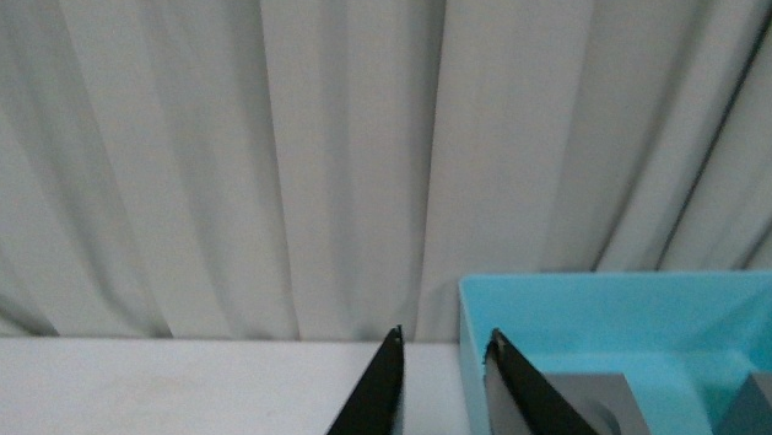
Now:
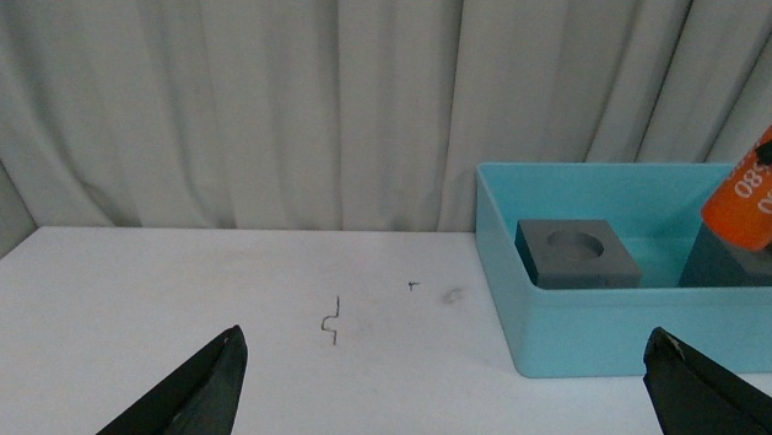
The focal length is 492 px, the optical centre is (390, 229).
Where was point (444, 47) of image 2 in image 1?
[414, 146]
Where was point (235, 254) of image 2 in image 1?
[162, 382]
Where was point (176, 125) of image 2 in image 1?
[78, 235]
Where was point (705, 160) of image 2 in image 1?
[745, 265]
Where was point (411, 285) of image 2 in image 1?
out of view
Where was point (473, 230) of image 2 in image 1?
[457, 342]
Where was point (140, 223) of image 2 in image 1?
[56, 331]
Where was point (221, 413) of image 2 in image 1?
on the gripper
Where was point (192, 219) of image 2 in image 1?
[115, 329]
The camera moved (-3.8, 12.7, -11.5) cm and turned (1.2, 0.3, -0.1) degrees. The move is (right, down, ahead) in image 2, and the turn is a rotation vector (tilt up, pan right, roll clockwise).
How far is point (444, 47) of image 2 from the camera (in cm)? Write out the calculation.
Match in image 1: (414, 146)
Lens distortion: small
Without the rotation = (414, 146) rotated by (-1.2, -0.3, 0.1) degrees = (411, 157)
Disparity in y = 157 − 47 = 110 px
Pixels from centre = 157 − 229 = -72 px
Depth = (focal length × move down − pixels from centre × move ahead) ÷ disparity = (492 × 12.7 − (-72) × (-11.5)) ÷ 110 = (6248.4 − 828) ÷ 110 = 5420.4 ÷ 110 = 49.3 cm
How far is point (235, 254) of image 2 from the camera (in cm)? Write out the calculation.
Match in image 1: (162, 382)
Lens distortion: small
Without the rotation = (162, 382) rotated by (-1.2, -0.3, 0.1) degrees = (157, 393)
Disparity in y = 393 − 254 = 139 px
Pixels from centre = 393 − 229 = 164 px
Depth = (focal length × move down − pixels from centre × move ahead) ÷ disparity = (492 × 12.7 − 164 × (-11.5)) ÷ 139 = (6248.4 − (-1886)) ÷ 139 = 8134.4 ÷ 139 = 58.5 cm
